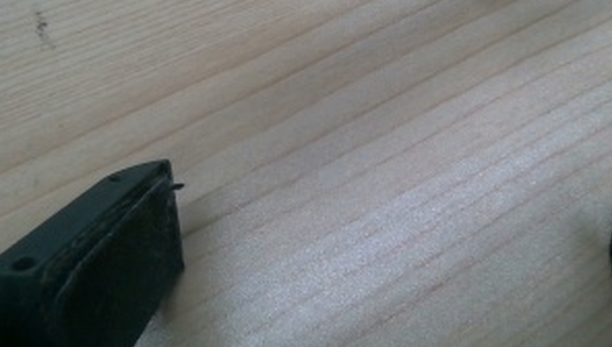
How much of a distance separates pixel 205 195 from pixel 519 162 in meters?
0.073

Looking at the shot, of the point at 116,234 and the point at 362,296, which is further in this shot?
the point at 362,296

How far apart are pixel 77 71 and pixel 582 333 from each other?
13.4cm

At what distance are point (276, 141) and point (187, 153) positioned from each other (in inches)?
0.83

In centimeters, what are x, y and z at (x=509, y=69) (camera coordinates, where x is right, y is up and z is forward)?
(5.3, 2.7, 11.1)

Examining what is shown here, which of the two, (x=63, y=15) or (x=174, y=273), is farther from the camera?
(x=63, y=15)

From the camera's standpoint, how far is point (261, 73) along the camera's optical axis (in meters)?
0.117

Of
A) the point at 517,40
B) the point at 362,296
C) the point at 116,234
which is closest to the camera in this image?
the point at 116,234

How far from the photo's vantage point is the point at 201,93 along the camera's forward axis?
0.116 metres

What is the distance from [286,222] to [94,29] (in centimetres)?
8.0

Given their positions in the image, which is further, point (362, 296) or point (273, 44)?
point (273, 44)

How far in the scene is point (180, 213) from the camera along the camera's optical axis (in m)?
0.103

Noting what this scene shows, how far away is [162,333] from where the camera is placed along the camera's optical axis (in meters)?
0.093

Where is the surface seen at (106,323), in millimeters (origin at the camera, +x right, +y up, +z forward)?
(-28, -21, 67)

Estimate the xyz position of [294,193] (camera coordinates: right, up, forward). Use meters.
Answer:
(-0.002, -0.004, 0.103)

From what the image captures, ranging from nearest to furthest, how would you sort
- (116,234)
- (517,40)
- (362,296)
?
(116,234) < (362,296) < (517,40)

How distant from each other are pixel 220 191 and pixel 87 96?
4.6 cm

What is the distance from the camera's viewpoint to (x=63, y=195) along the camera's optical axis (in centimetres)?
10.8

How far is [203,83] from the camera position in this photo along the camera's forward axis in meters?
0.117

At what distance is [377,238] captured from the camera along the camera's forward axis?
3.79 inches

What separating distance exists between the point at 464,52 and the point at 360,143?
3.9 cm

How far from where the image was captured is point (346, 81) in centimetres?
11.4

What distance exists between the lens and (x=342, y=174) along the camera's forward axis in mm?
103
